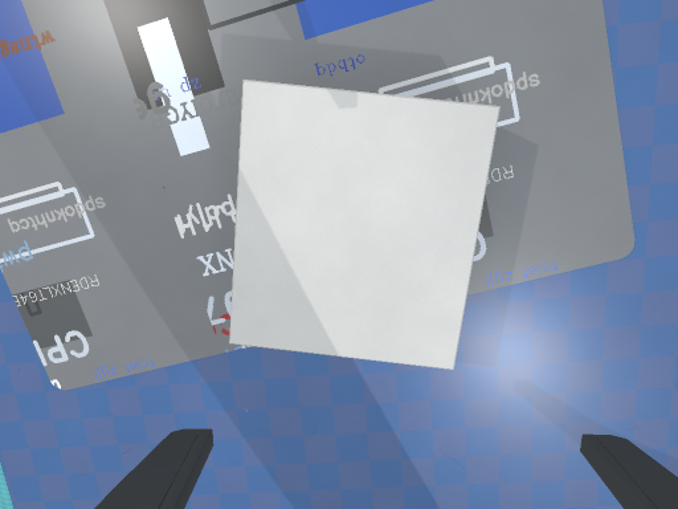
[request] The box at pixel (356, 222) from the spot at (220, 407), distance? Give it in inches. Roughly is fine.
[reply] 7
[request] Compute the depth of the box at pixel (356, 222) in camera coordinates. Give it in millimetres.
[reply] 229
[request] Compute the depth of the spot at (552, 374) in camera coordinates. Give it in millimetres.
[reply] 303
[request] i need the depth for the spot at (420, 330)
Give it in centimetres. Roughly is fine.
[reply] 24
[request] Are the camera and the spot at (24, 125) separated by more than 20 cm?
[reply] Yes.
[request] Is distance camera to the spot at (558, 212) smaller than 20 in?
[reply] Yes.
